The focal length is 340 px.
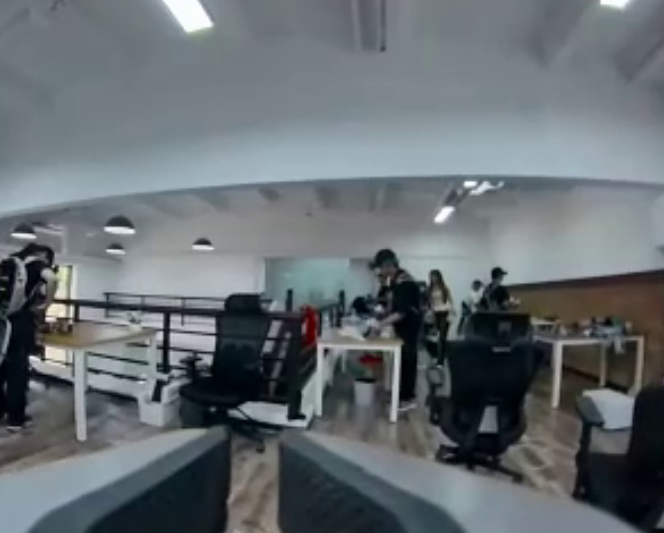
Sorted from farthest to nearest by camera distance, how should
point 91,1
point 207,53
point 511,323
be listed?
point 207,53 → point 91,1 → point 511,323

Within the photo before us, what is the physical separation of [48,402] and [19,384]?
74.9cm

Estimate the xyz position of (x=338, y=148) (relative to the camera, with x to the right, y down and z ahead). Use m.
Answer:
(0.082, -1.068, 3.027)

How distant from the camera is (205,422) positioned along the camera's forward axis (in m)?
2.675

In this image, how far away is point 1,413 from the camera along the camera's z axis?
6.121 feet

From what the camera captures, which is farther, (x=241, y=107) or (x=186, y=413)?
(x=241, y=107)

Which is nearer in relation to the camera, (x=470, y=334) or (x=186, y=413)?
(x=470, y=334)

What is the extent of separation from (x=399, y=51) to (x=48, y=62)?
3.873m

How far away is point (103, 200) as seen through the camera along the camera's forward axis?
10.848 feet

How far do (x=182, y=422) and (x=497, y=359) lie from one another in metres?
2.495

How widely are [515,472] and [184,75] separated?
4.586m

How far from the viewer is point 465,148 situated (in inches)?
115.25

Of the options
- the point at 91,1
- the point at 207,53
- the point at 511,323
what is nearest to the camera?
the point at 511,323

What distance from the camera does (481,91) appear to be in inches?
116.91

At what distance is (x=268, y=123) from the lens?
311.0 centimetres

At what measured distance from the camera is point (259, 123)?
10.220 feet

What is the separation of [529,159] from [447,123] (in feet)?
2.601

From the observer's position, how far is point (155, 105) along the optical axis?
3214 millimetres

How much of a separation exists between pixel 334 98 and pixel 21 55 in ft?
11.619

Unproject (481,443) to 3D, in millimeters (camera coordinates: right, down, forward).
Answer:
(895, 1012, 1847)

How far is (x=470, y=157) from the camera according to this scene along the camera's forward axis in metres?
2.916

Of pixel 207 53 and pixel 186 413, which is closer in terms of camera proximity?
pixel 186 413

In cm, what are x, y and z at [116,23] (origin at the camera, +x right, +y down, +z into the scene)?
(-199.8, -241.1, 246.4)
